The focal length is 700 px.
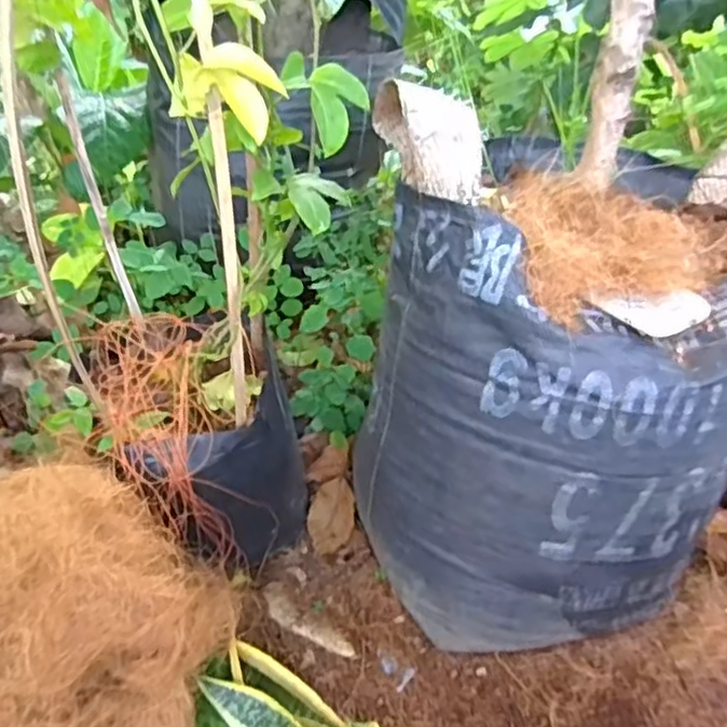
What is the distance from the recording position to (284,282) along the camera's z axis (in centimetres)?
94.1

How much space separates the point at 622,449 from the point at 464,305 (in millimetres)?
172

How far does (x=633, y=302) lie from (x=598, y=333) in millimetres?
44

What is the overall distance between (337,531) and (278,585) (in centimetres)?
9.4

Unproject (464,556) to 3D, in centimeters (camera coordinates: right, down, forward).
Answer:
(9.5, 18.6, 66.9)

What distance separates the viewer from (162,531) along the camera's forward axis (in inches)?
24.23

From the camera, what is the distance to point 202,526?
67.4 centimetres

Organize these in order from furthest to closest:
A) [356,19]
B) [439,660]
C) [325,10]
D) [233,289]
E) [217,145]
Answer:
[325,10]
[356,19]
[439,660]
[233,289]
[217,145]

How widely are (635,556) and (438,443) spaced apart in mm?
204

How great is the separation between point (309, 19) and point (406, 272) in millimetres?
554

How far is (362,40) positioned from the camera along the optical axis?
49.24 inches

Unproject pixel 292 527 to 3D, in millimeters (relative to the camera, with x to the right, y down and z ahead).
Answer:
(-83, 192, 796)

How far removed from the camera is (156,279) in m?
0.846

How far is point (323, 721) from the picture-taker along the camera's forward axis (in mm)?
610

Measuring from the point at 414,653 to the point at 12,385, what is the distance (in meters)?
0.623

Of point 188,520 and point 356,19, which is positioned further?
point 356,19

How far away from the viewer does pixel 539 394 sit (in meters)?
0.575

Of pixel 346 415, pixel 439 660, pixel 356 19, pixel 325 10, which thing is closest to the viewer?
pixel 439 660

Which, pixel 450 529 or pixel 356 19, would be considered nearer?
pixel 450 529

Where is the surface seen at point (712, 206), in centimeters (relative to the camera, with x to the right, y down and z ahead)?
(35.8, -16.0, 77.4)

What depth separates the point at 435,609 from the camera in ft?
2.297

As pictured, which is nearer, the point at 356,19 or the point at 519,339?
the point at 519,339

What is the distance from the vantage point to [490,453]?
0.610 metres
